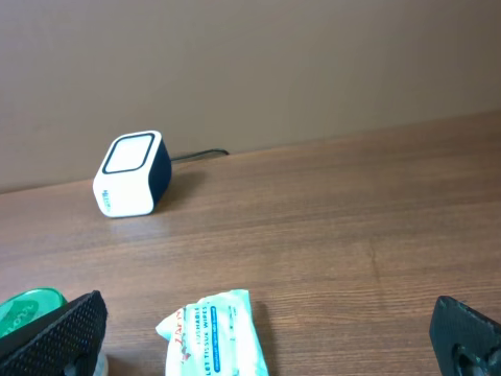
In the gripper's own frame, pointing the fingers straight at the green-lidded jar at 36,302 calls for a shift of 169 mm left and 106 mm down.
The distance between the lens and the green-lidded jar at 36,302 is 243 mm.
